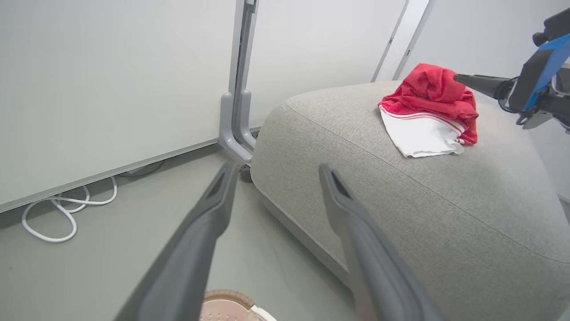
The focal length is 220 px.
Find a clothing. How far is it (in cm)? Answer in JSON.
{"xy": [428, 113], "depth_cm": 39.5}
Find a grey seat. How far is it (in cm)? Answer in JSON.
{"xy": [466, 210], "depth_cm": 28.0}
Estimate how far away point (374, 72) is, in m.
1.420
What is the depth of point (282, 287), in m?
0.477
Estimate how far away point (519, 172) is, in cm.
35.2
